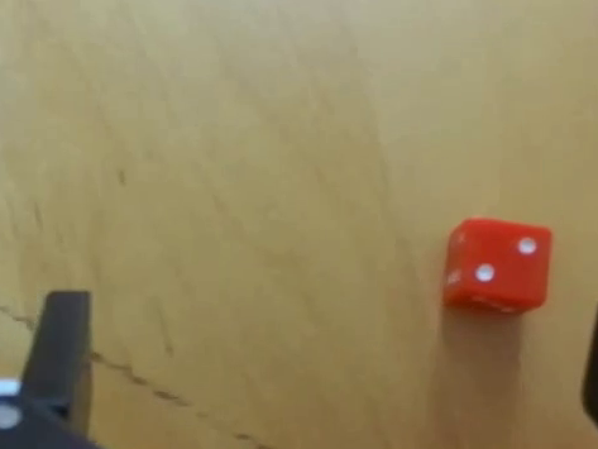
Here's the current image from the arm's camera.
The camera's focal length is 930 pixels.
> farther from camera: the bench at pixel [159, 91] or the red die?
The bench.
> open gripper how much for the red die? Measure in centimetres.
1.8 cm.
